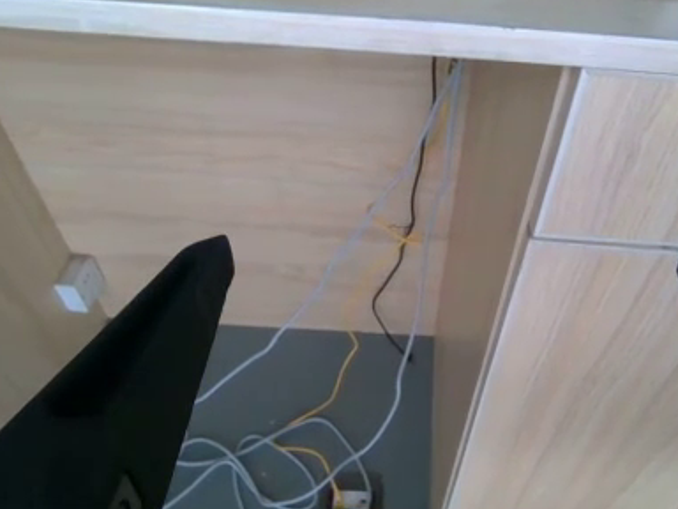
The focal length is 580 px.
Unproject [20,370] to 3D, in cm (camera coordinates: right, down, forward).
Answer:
(-58.5, 21.8, 118.4)

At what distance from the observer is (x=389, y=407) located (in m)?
1.264

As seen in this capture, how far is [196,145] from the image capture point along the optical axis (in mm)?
1075

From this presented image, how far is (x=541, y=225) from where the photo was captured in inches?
14.11

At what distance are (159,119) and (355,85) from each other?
34.4cm

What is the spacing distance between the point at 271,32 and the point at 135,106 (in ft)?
2.693

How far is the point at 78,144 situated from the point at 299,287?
1.624 ft

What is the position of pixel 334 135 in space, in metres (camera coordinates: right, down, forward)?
(-0.002, -0.198, 1.008)

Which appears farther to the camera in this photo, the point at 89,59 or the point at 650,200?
the point at 89,59

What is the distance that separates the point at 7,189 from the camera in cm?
113.1

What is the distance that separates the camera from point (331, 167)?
3.479ft

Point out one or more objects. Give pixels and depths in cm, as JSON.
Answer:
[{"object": "floor", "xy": [313, 462], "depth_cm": 120.7}]

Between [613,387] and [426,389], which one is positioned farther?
[426,389]

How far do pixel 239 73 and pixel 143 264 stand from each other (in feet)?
1.800

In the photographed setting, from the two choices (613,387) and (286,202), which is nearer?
(613,387)

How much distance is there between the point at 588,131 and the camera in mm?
303

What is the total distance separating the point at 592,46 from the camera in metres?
0.270

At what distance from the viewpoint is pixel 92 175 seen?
1.165 metres
